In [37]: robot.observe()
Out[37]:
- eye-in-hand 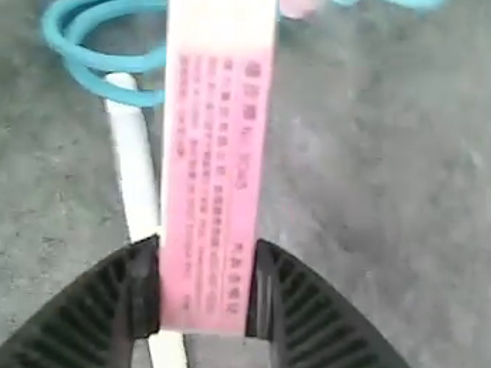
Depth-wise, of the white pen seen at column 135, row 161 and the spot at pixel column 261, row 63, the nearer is the spot at pixel column 261, row 63.
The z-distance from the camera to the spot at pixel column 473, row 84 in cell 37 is 25.6 cm.
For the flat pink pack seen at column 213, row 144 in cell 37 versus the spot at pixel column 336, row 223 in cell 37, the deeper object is the spot at pixel column 336, row 223 in cell 37.
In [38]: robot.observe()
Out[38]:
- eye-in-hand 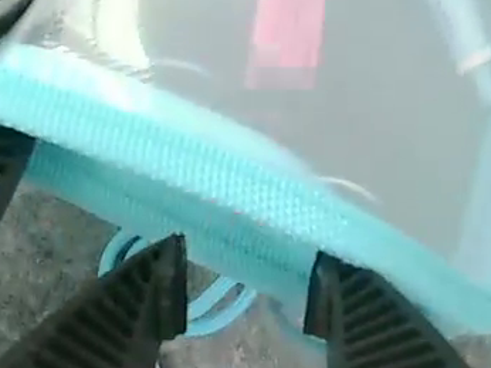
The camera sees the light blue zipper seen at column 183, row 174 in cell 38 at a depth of 12.4 cm.
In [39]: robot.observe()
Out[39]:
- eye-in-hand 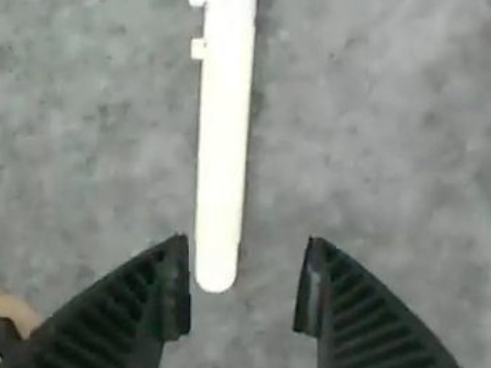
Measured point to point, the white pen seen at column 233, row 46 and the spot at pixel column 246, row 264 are 6.3 cm apart.
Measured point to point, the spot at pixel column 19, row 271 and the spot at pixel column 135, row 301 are 7.7 cm apart.
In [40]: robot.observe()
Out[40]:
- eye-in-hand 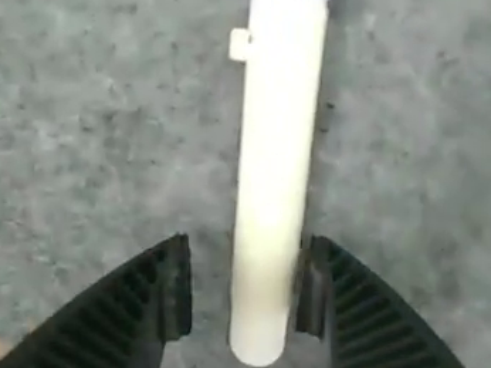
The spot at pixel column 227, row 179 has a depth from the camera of 12.4 cm.
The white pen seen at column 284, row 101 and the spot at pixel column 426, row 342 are 4.5 cm apart.
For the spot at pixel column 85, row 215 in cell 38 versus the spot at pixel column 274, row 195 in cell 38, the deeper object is the spot at pixel column 85, row 215 in cell 38.
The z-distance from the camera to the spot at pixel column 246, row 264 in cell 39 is 18.2 cm.
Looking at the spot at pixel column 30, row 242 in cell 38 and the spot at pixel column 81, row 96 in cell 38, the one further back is the spot at pixel column 30, row 242 in cell 38.
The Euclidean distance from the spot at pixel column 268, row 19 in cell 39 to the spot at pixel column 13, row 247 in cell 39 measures 9.2 cm.
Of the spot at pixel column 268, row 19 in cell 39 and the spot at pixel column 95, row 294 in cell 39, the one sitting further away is the spot at pixel column 268, row 19 in cell 39.
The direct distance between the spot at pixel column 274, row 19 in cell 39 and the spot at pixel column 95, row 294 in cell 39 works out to 8.5 cm.
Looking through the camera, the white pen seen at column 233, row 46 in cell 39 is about 15.3 cm away.
